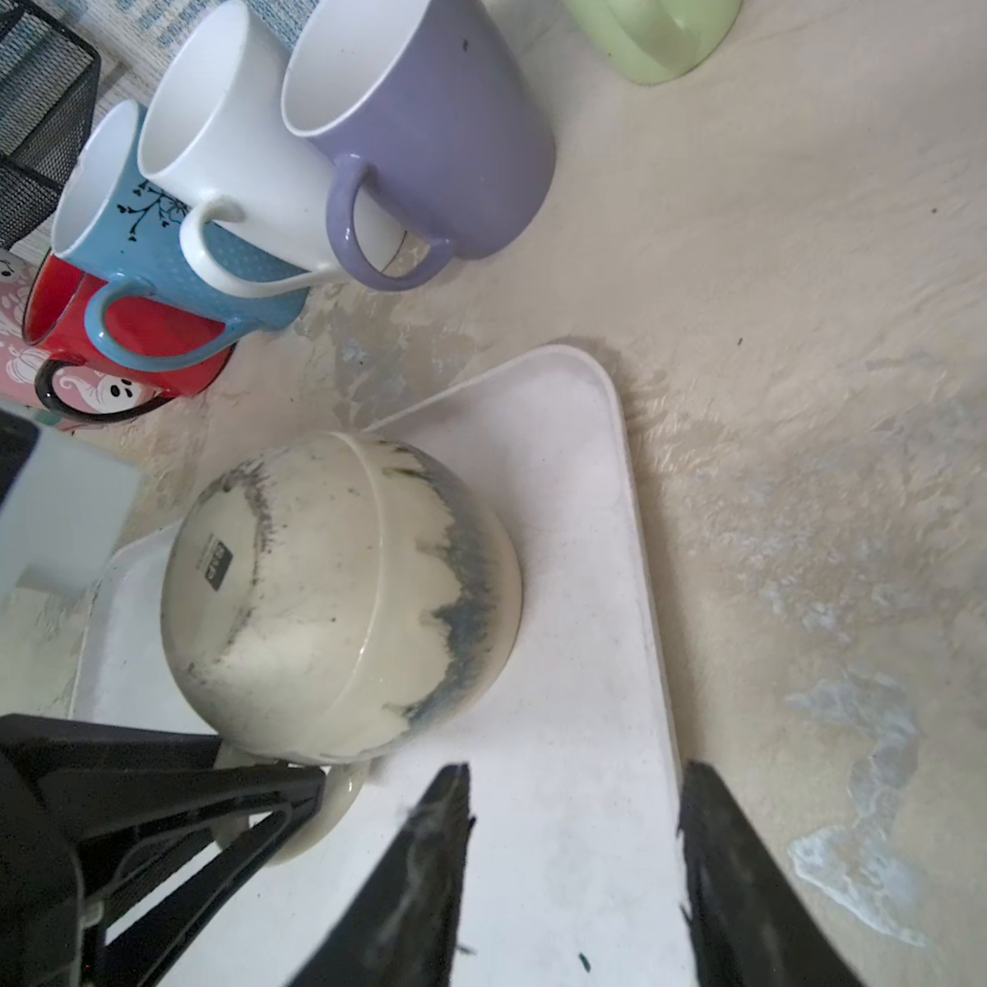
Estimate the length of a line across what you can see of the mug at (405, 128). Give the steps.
True span ≈ 8.4 cm
Opposite edges: (330, 157), (525, 84)
Span in the image = √((525 - 330)² + (157 - 84)²) = 208 px
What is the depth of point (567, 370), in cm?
22.0
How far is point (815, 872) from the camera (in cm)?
14.6
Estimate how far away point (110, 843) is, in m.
0.133
